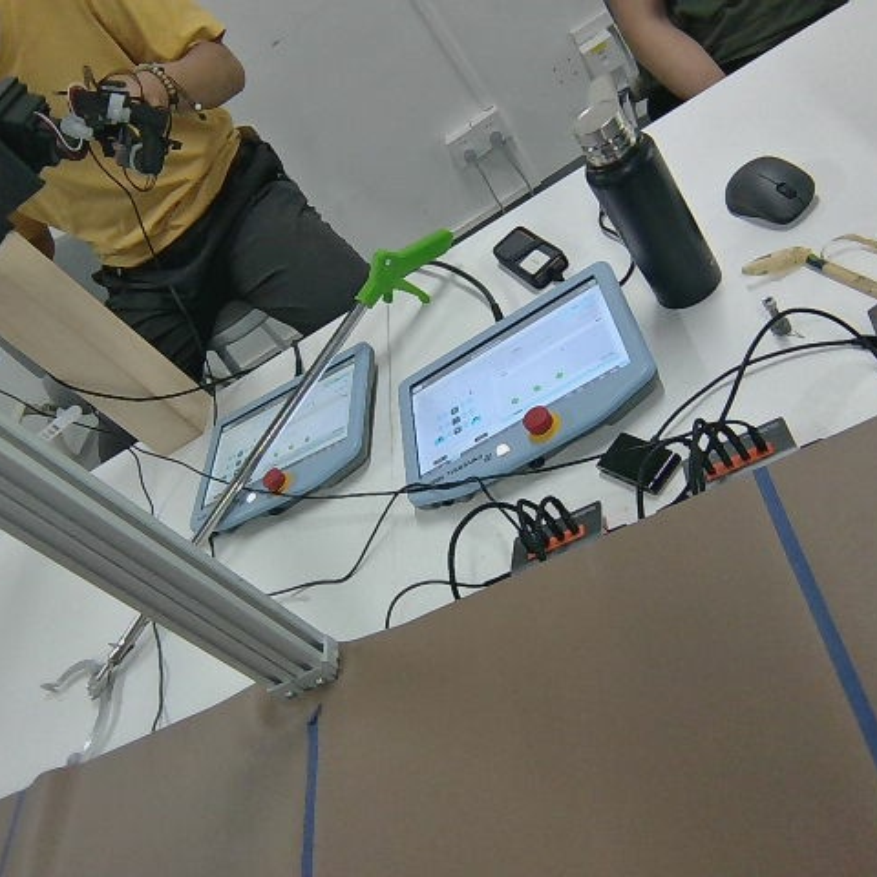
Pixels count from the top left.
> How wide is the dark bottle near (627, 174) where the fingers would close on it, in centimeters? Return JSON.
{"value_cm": 7}
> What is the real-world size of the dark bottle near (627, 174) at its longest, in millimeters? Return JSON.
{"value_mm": 230}
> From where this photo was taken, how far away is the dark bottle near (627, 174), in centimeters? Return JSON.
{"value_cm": 78}
